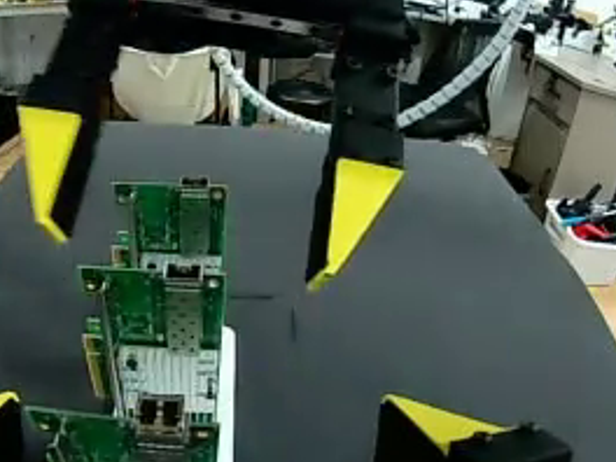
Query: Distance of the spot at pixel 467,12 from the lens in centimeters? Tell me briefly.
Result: It's 232.0cm away.
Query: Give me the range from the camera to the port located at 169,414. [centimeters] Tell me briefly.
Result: It's roughly 13.5cm from the lens.
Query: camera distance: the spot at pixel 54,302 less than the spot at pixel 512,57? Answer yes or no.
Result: Yes.
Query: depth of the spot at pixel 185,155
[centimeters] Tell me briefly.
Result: It's 62.7cm away.
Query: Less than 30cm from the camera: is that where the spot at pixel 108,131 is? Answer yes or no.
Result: No.
